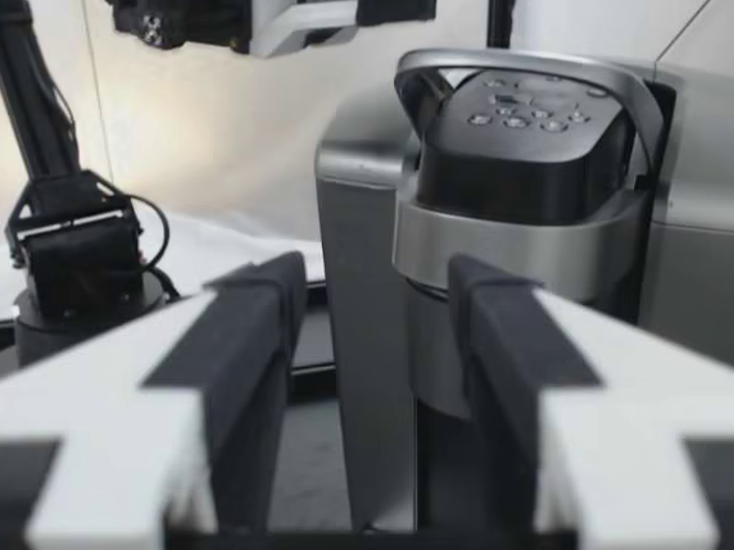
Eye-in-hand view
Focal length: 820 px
Locate any machine and estimate the distance from the camera (inches). (x=531, y=187), 11.9 in
